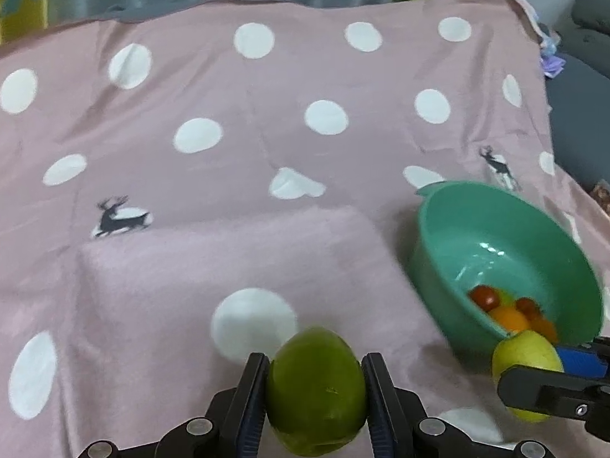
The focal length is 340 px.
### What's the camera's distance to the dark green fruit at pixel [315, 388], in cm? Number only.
9.5

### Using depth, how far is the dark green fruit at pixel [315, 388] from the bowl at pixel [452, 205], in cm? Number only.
29.3

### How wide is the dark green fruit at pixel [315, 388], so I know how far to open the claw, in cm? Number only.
3.3

